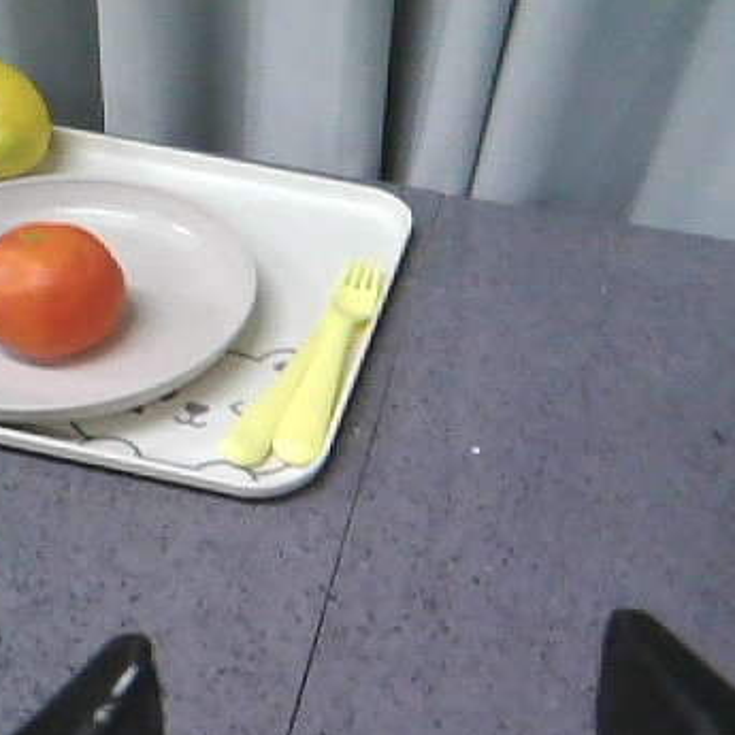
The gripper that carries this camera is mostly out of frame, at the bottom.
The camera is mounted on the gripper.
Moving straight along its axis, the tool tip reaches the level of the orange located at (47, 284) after 37.7 cm.
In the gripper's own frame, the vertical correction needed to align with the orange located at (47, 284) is 4.3 cm down.
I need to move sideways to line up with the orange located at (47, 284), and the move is 15.5 cm left.
